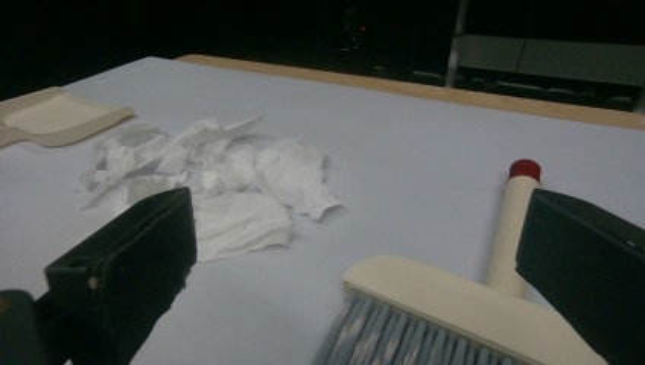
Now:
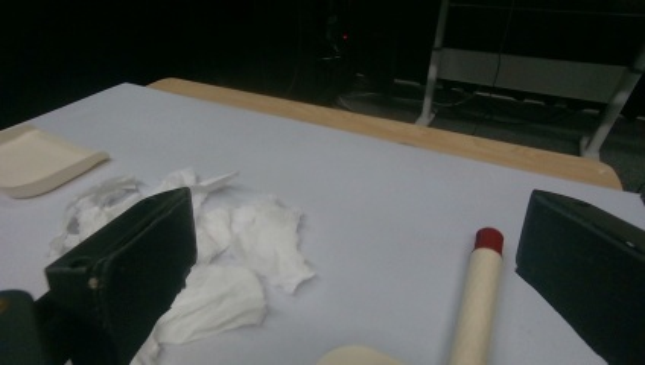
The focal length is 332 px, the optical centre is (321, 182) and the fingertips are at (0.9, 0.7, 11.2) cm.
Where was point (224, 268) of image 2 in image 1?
[249, 196]
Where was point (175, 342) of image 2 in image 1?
[202, 260]
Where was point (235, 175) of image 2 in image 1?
[259, 120]
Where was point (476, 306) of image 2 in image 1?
[515, 226]
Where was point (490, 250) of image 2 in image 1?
[527, 177]
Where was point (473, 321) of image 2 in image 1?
[511, 236]
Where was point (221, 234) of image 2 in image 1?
[245, 172]
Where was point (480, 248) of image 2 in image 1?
[516, 177]
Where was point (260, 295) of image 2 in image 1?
[286, 219]
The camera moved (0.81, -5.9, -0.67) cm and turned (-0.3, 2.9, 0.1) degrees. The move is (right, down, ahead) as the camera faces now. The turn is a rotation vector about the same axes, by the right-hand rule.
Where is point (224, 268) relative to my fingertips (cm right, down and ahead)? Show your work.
In image 1: (249, 196)
Lens distortion: small
With the camera's turn undone = (249, 196) rotated by (0.3, -2.9, -0.1) degrees = (231, 195)
Shift in y = 195 − 268 = -73 px
Pixels from centre = 195 − 182 = 13 px
Depth = (focal length × move down − pixels from centre × move ahead) / shift = (332 × (-5.9) − 13 × (-0.67)) / (-73) = (-1958.8 − (-8.71)) / (-73) = -1950.09 / (-73) = 26.7 cm
Right of the camera = (x − centre x) × depth / focal length = (224 − 321) × 26.7 / 332 = -7.8 cm
Down from the camera = (y − centre y) × depth / focal length = (268 − 182) × 26.7 / 332 = 6.9 cm
From the fingertips = (right, down, depth) − fingertips = (-7.8, 6.9, 26.7) − (0.9, 0.7, 11.2) = (-8.7, 6.2, 15.5) cm
Between the fingers? no
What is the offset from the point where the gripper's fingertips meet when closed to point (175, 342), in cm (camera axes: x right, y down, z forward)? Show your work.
In image 1: (202, 260)
Lens distortion: small
With the camera's turn undone = (202, 260) rotated by (0.3, -2.9, -0.1) degrees = (183, 260)
Shift in y = 260 − 342 = -82 px
Pixels from centre = 260 − 182 = 78 px
Depth = (focal length × move down − pixels from centre × move ahead) / shift = (332 × (-5.9) − 78 × (-0.67)) / (-82) = (-1958.8 − (-52.26)) / (-82) = -1906.54 / (-82) = 23.3 cm
Right of the camera ≈ -10.4 cm
Down from the camera ≈ 11.4 cm
From the fingertips = (right, down, depth) − fingertips = (-10.4, 11.4, 23.3) − (0.9, 0.7, 11.2) = (-11.3, 10.7, 12.1) cm
Between the fingers? no
